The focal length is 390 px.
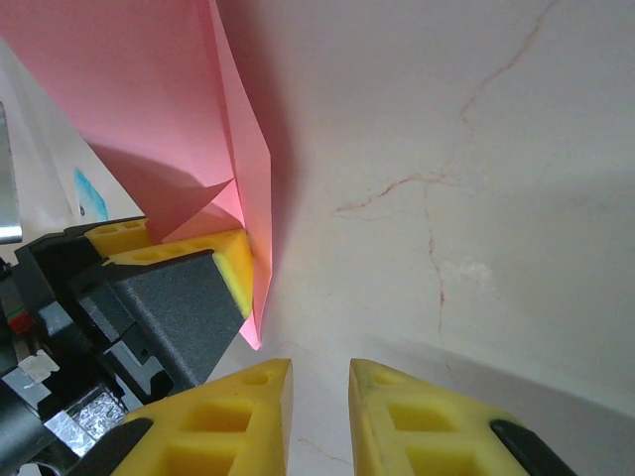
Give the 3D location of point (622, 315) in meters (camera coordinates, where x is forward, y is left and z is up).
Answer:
(0.077, -0.061, -0.016)

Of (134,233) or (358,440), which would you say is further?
(134,233)

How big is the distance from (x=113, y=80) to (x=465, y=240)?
0.141m

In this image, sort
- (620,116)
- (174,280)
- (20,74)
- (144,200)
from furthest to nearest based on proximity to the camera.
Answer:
(20,74) > (144,200) > (174,280) > (620,116)

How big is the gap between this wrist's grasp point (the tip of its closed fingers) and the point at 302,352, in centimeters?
9.4

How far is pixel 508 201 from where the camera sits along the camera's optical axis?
87 mm

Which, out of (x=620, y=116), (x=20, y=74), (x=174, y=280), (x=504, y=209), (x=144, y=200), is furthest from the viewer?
(x=20, y=74)

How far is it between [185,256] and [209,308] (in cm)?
2.3

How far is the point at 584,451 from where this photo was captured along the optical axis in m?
0.093

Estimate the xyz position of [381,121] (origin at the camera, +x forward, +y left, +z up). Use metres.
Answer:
(0.105, -0.018, 0.032)

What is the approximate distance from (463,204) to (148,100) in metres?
0.127

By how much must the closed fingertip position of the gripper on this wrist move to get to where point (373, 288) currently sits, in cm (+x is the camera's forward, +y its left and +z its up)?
(3.7, -1.8, 1.7)

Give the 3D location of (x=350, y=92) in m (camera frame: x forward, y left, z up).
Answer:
(0.110, -0.010, 0.041)

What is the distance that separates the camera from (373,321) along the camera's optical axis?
0.137 m

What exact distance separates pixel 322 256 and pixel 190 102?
81mm

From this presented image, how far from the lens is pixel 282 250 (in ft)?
0.548

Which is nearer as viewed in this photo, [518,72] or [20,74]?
[518,72]

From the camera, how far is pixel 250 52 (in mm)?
138

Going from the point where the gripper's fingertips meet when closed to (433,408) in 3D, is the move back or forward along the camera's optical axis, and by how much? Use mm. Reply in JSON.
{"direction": "back", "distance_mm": 23}

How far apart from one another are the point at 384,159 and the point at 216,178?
8.7 cm

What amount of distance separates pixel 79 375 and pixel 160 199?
79mm

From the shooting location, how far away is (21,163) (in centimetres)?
60.3

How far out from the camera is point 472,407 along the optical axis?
0.068 meters

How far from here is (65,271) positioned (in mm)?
165

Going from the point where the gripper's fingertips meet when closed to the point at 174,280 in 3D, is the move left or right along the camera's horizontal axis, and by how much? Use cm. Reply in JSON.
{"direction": "left", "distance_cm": 5.3}

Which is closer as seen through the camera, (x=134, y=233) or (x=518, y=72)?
(x=518, y=72)

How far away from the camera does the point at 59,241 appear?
0.166m
